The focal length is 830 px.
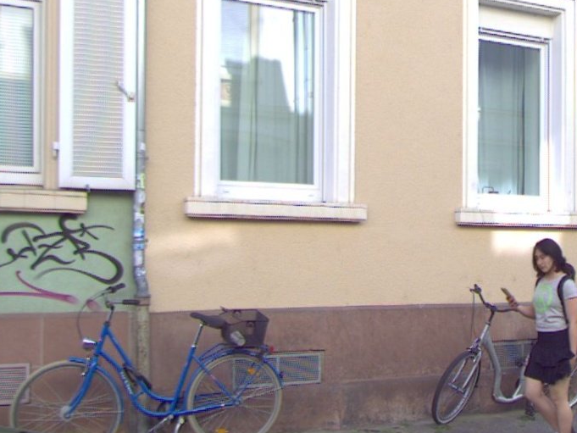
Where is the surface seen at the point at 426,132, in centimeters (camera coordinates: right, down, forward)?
(123, -71, 728)

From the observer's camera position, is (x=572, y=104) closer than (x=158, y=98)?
No

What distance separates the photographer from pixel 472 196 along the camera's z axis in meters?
7.63

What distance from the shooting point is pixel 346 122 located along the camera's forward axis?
22.9ft

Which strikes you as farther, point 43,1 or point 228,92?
point 228,92

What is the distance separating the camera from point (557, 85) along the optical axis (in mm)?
7911

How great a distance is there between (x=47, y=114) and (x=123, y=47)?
0.69m

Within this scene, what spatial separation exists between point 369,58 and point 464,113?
1034 mm

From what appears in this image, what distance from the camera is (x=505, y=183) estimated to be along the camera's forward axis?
8.42 metres

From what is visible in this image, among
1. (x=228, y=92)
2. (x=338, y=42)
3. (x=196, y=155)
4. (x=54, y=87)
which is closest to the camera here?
(x=54, y=87)

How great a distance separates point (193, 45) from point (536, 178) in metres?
3.60

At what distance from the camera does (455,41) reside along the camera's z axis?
7.47 metres

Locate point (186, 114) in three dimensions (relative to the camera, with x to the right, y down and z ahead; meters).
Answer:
(-0.74, -0.73, 6.48)

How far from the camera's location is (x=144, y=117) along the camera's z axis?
6381mm

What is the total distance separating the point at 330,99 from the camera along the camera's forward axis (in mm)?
6986

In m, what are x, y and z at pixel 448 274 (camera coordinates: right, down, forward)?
(1.44, 0.50, 7.33)

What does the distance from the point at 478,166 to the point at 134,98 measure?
3695 millimetres

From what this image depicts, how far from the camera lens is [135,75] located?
6.28 m

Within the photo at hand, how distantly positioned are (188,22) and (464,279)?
3.14 meters

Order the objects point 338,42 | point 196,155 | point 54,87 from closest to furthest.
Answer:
point 54,87 → point 196,155 → point 338,42

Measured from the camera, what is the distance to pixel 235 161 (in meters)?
7.20

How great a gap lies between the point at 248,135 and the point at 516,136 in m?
3.00

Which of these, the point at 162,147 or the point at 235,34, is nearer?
the point at 162,147
